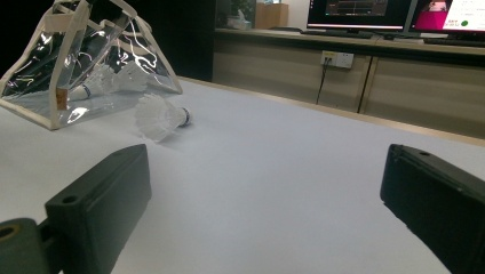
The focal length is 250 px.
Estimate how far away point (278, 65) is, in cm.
116.4
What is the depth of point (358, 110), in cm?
105.3
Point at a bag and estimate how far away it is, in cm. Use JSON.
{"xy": [86, 69], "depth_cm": 36.4}
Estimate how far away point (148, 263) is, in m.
0.166
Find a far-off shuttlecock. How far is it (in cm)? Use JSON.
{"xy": [159, 117], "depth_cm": 31.5}
